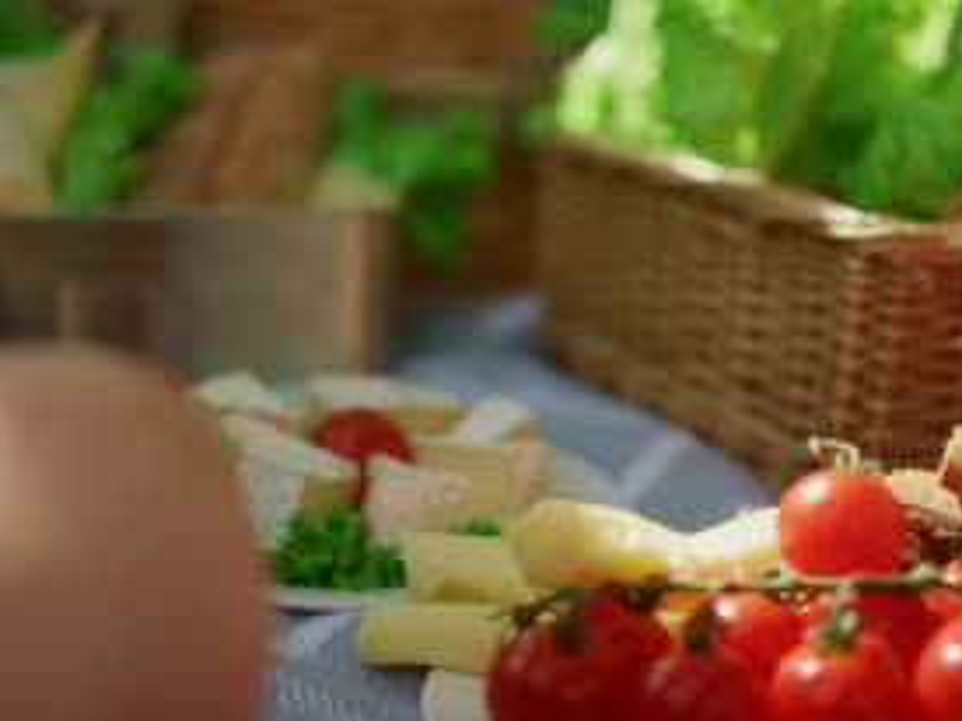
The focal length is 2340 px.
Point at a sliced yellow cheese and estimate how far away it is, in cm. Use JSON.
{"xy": [592, 544], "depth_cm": 65.7}
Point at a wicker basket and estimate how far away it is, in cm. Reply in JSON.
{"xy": [792, 313], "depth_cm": 88.6}
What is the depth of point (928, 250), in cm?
81.4
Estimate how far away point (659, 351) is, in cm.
101.7
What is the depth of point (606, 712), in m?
0.615
